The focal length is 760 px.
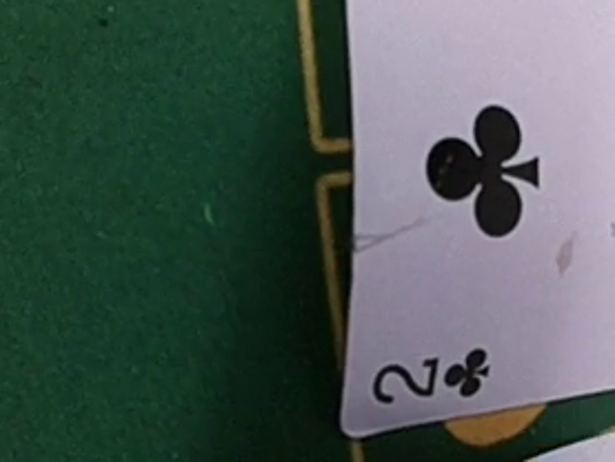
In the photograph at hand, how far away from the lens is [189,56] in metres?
0.078

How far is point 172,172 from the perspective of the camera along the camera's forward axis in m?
0.078

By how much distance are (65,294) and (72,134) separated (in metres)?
0.016

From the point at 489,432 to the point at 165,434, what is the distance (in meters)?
0.042

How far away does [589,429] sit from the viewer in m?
0.100

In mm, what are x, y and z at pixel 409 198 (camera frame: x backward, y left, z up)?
(-82, -11, 4)

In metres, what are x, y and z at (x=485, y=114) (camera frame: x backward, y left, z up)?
(-0.086, -0.020, 0.014)

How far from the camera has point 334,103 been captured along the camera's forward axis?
8.4 cm

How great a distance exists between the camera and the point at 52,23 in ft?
0.238

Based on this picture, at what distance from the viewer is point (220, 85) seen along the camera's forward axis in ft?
0.260

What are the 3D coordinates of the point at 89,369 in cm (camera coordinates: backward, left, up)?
(-7.5, 2.3, -1.4)

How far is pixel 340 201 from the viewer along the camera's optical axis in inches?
3.35

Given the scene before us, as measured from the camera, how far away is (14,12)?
7.1 cm

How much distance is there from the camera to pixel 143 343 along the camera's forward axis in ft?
0.252

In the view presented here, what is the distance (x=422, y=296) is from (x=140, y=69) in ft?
0.129

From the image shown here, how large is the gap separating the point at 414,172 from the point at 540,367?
0.032m

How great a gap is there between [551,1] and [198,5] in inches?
1.79
